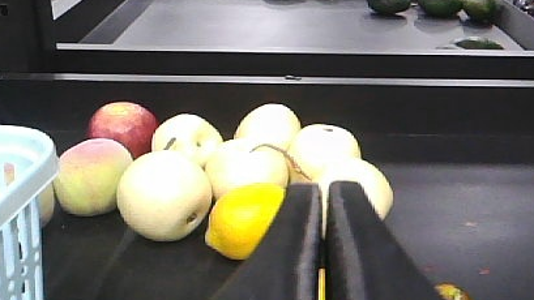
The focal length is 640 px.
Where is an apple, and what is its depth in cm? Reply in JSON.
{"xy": [163, 196], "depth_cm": 58.2}
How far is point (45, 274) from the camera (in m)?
0.564
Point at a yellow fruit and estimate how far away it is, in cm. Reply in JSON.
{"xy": [242, 215], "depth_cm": 56.2}
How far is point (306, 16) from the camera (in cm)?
135.4
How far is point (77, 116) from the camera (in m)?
0.831
